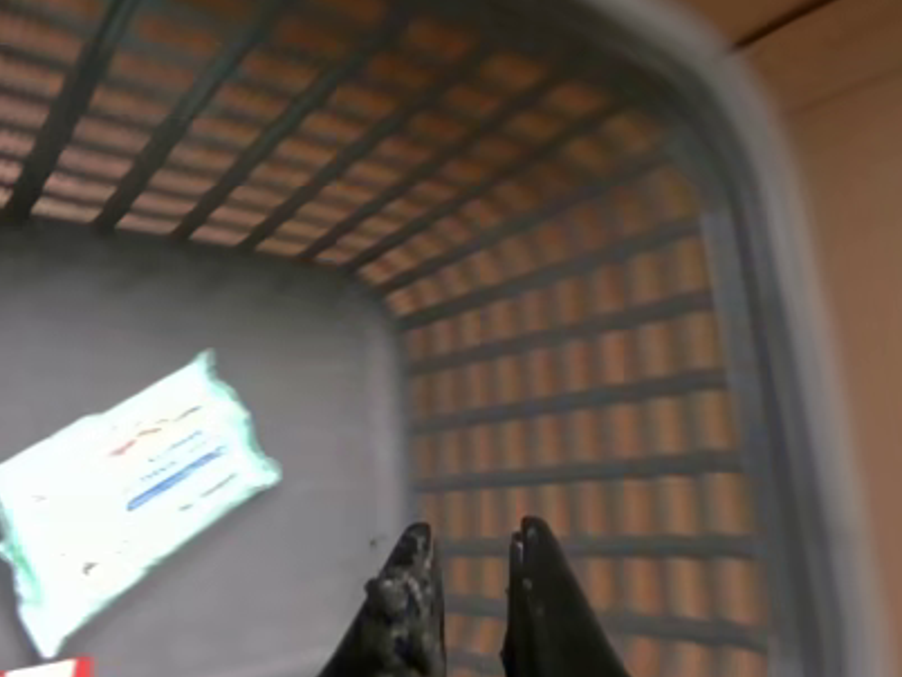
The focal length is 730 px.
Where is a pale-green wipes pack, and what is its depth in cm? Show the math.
Position in the image: (108, 494)
Edges: (83, 419), (159, 561)
Span in pixels = √((159 - 83)² + (561 - 419)²) = 161 px
Actual span ≈ 7.6 cm
Distance = focal length · actual span / span in pixels = 730 · 7.6 / 161 = 34.5 cm
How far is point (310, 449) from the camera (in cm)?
41.0
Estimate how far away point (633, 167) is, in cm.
32.7
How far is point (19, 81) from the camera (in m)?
0.238
